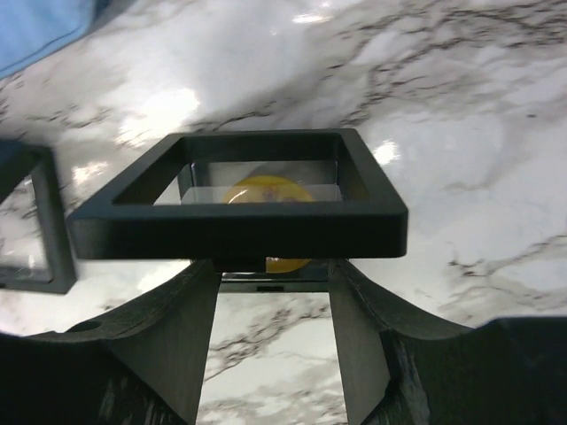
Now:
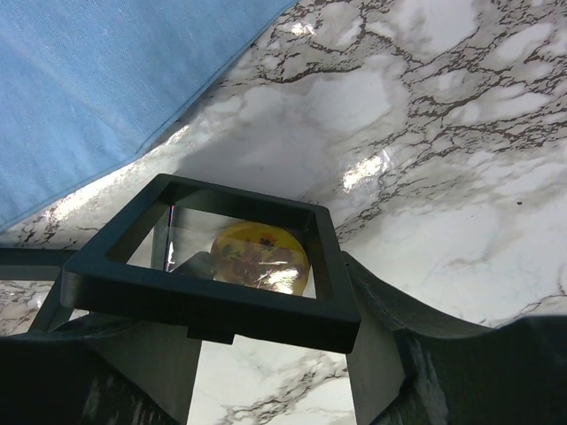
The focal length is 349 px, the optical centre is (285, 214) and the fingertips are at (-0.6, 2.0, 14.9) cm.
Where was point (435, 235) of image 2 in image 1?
[431, 151]
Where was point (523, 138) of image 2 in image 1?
[542, 31]
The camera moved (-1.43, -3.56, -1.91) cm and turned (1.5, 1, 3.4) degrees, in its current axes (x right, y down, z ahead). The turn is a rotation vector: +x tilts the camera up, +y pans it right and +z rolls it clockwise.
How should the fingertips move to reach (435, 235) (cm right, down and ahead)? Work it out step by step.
Same point in image 1: (431, 151)
Lens distortion: small
With the camera's turn undone = (431, 151) rotated by (-1.5, -1, -3.4) degrees = (420, 153)
Shift in y = 153 - 235 = -82 px
Pixels from centre = 153 - 214 = -61 px
Depth = (focal length * move down - pixels from centre * move ahead) / shift = (349 * (-3.56) - (-61) * (-1.91)) / (-82) = (-1242.44 - 116.51) / (-82) = -1358.95 / (-82) = 16.6 cm
Right of the camera = (x - centre x) * depth / focal length = (435 - 285) * 16.6 / 349 = 7.1 cm
Down from the camera = (y - centre y) * depth / focal length = (235 - 214) * 16.6 / 349 = 1.0 cm
From the fingertips = (right, down, depth) - fingertips = (7.1, 1.0, 16.6) - (-0.6, 2.0, 14.9) = (7.7, -1.0, 1.7) cm
Between the fingers? no
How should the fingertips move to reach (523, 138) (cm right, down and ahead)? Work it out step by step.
Same point in image 1: (542, 31)
Lens distortion: small
With the camera's turn undone = (542, 31) rotated by (-1.5, -1, -3.4) degrees = (519, 30)
Shift in y = 30 - 138 = -108 px
Pixels from centre = 30 - 214 = -184 px
Depth = (focal length * move down - pixels from centre * move ahead) / shift = (349 * (-3.56) - (-184) * (-1.91)) / (-108) = (-1242.44 - 351.44) / (-108) = -1593.88 / (-108) = 14.8 cm
Right of the camera = (x - centre x) * depth / focal length = (523 - 285) * 14.8 / 349 = 10.1 cm
Down from the camera = (y - centre y) * depth / focal length = (138 - 214) * 14.8 / 349 = -3.2 cm
From the fingertips = (right, down, depth) - fingertips = (10.1, -3.2, 14.8) - (-0.6, 2.0, 14.9) = (10.7, -5.2, -0.1) cm
Between the fingers? no
